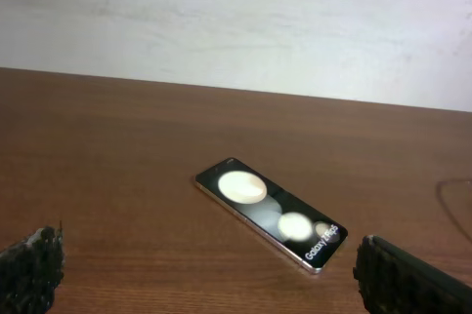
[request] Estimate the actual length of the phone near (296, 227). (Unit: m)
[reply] Looks like 0.167 meters.
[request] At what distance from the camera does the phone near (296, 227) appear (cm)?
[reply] 32.9 centimeters or so.
